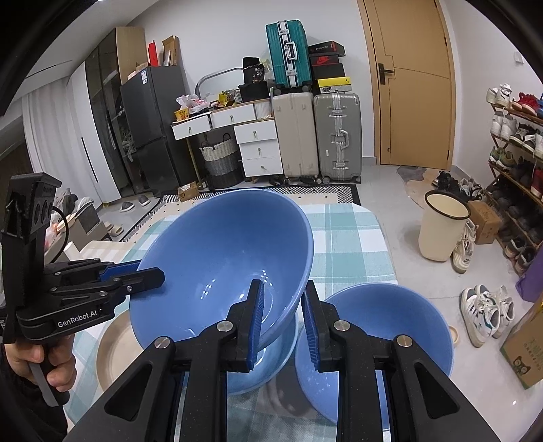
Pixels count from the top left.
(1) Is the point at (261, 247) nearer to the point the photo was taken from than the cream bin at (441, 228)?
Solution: yep
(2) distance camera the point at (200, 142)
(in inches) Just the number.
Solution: 77.7
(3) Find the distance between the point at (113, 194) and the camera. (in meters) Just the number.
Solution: 2.556
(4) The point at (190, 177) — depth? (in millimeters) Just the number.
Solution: 2163
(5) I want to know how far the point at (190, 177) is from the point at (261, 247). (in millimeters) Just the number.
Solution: 2302
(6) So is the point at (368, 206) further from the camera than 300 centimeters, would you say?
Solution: nope
